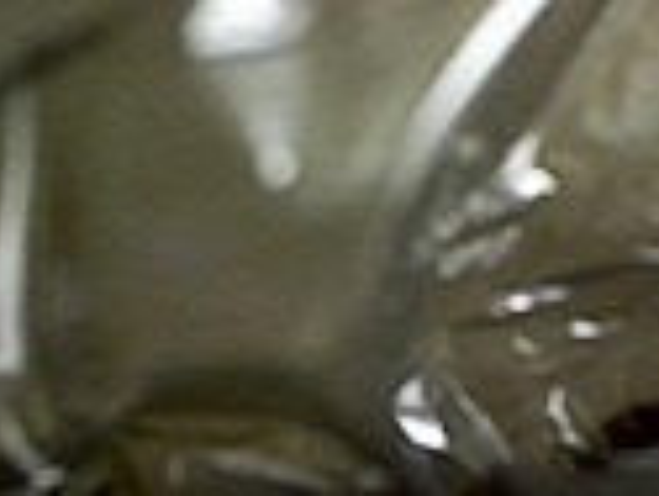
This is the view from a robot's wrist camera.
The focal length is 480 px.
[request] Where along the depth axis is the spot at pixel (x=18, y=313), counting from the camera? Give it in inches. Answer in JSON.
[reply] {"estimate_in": 4.2}
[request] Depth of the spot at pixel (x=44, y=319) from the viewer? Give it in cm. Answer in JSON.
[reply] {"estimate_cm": 10.6}
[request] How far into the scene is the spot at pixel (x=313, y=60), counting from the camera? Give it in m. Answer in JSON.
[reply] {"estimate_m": 0.105}
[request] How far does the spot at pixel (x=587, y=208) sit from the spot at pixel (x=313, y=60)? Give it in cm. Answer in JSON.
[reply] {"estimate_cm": 6.9}
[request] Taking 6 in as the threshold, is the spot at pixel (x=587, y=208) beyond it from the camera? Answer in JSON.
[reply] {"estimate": false}
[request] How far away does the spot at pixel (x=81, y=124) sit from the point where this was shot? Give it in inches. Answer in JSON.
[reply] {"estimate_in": 4.2}
